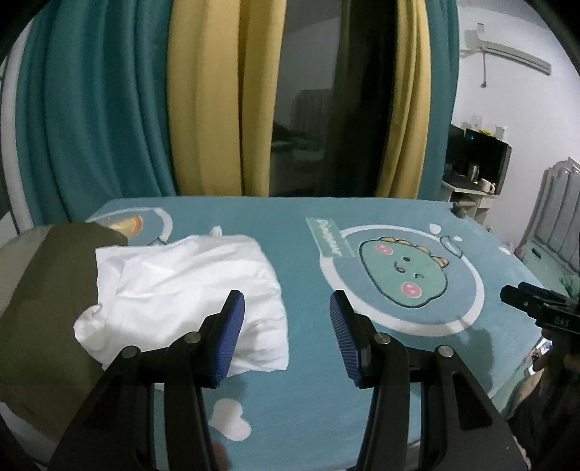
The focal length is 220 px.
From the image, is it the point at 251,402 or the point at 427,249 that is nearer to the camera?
the point at 251,402

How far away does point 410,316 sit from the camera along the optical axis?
27.1 cm

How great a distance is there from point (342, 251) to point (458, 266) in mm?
265

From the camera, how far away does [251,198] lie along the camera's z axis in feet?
1.86

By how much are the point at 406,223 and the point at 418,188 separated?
550 mm

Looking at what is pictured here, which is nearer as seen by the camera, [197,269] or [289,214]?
[197,269]

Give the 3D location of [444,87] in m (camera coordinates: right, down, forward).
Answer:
(0.839, -0.810, 0.765)

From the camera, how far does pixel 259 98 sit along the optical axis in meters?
0.48

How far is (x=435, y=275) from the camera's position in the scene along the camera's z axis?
0.34 metres

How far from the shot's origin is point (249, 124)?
539 millimetres

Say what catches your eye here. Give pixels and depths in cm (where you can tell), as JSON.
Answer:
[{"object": "kettle", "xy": [475, 174], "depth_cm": 120.5}, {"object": "folded white garment", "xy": [181, 286], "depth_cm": 21.5}, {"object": "teal dinosaur mat", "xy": [290, 236], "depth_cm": 43.0}, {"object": "olive-green cloth", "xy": [43, 308]}]

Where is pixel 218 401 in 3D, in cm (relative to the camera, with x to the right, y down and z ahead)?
(-6.6, 15.4, 16.3)

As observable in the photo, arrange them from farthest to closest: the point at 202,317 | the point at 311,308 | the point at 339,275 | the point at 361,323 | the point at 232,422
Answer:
the point at 339,275, the point at 311,308, the point at 202,317, the point at 232,422, the point at 361,323

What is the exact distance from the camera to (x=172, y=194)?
55.4 cm

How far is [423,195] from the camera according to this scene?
1.02m

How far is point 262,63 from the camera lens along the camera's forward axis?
42.4cm

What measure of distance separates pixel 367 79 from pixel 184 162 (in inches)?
40.29

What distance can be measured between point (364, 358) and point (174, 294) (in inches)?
7.93
